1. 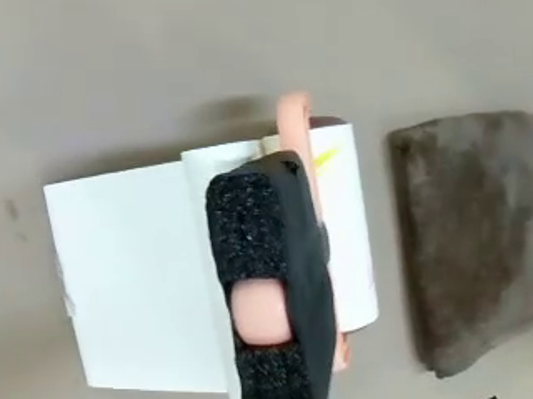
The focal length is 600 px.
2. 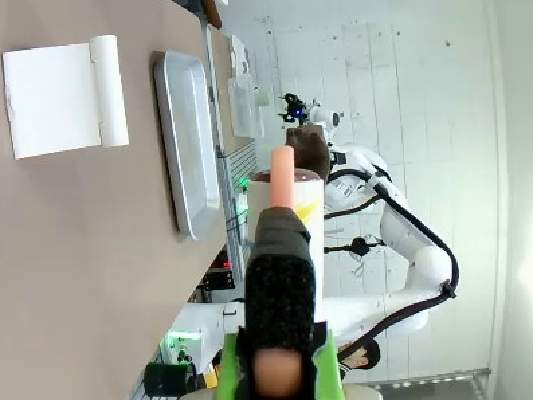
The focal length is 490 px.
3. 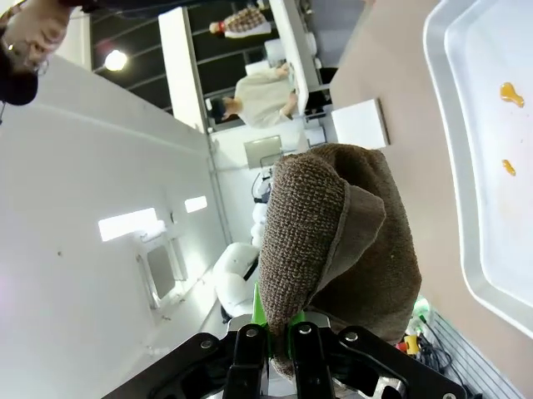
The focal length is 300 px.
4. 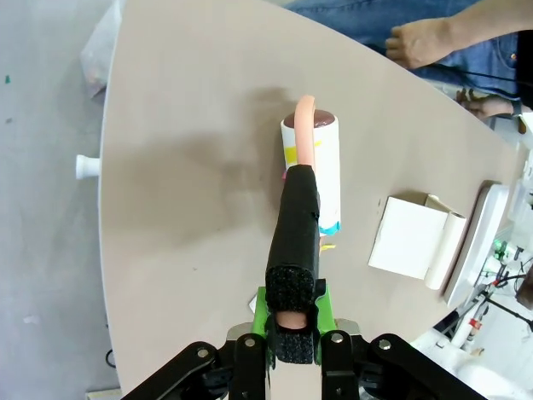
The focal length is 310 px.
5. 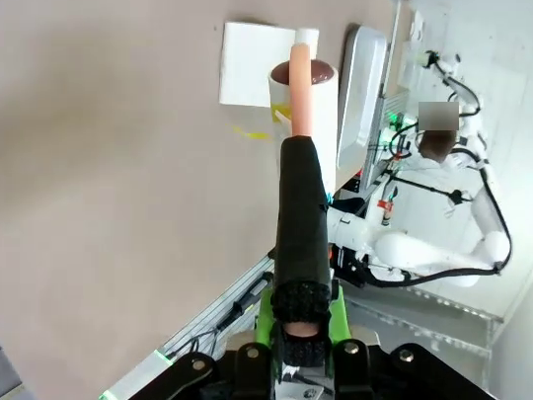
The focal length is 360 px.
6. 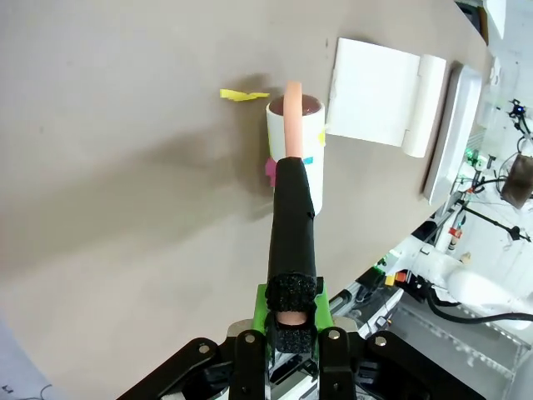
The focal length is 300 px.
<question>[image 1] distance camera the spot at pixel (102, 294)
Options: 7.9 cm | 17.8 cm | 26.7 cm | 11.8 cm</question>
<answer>26.7 cm</answer>
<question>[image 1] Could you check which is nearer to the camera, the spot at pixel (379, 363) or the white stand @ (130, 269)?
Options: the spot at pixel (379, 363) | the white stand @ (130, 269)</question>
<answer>the white stand @ (130, 269)</answer>
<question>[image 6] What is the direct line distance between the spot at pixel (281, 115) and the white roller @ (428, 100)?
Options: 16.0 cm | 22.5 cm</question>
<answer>16.0 cm</answer>
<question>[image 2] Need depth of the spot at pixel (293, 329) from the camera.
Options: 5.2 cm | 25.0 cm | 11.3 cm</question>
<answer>11.3 cm</answer>
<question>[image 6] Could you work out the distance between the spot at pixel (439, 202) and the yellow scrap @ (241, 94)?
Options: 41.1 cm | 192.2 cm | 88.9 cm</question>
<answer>88.9 cm</answer>
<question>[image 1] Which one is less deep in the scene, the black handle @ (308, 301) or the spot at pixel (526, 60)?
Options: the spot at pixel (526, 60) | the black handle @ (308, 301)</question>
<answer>the black handle @ (308, 301)</answer>
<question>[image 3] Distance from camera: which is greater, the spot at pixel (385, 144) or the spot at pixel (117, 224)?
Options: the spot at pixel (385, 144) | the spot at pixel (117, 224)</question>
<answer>the spot at pixel (117, 224)</answer>
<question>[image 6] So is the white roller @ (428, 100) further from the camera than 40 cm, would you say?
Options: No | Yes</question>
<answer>No</answer>
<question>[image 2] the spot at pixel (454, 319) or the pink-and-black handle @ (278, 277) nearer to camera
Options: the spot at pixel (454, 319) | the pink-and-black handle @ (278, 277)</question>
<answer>the pink-and-black handle @ (278, 277)</answer>
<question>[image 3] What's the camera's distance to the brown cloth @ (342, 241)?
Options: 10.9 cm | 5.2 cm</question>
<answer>10.9 cm</answer>
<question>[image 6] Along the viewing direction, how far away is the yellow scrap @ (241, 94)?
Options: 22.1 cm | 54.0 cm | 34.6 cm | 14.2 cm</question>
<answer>22.1 cm</answer>
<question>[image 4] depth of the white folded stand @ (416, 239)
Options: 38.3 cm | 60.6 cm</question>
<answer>38.3 cm</answer>
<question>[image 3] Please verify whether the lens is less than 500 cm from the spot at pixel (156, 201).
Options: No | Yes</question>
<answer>Yes</answer>
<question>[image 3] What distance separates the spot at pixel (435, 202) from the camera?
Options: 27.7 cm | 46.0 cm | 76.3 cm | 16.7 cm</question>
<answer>46.0 cm</answer>
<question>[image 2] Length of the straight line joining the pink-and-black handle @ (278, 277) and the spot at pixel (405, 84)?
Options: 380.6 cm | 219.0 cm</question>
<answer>380.6 cm</answer>
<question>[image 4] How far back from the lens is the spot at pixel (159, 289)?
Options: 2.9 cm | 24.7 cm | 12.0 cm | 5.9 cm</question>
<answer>24.7 cm</answer>
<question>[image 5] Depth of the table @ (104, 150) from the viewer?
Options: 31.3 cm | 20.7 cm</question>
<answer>31.3 cm</answer>
